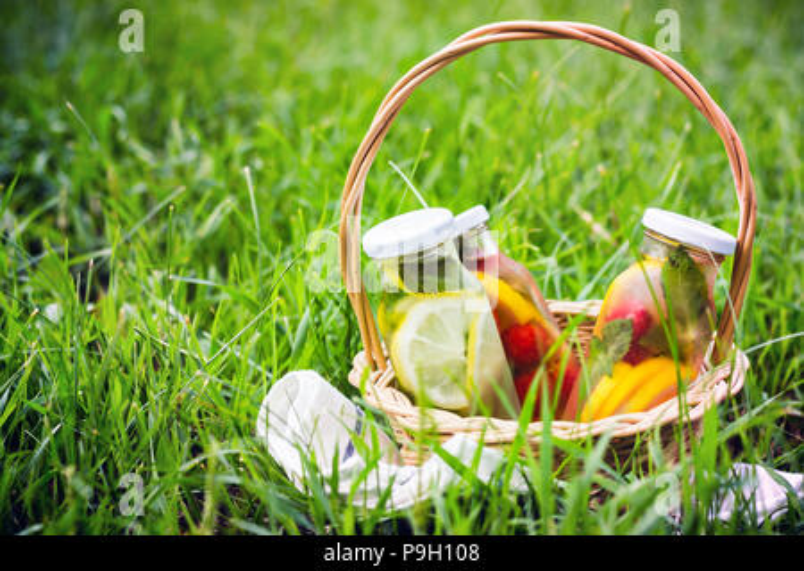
How far from the fruit infused drink near (519, 316) is the white screw-top lid near (688, 231) in inches? Number only. 3.9
how far away is the red strawberry near (636, 325) from the camera in this shot
I need it in inches. Number only. 23.6
Say how far the wicker basket near (508, 429) is from the spot at pixel (672, 298). I need it in inches. Number only. 4.6
Range to the white screw-top lid near (688, 231) in inches? Number only. 22.9
